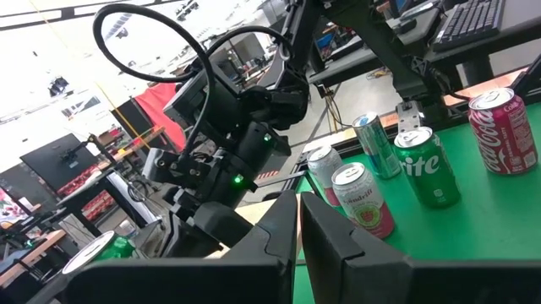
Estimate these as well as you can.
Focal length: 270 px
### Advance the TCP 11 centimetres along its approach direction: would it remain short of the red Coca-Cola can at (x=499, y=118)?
Yes

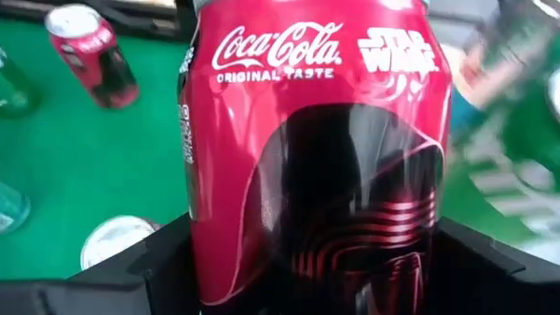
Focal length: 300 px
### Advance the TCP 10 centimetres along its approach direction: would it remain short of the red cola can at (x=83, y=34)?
Yes

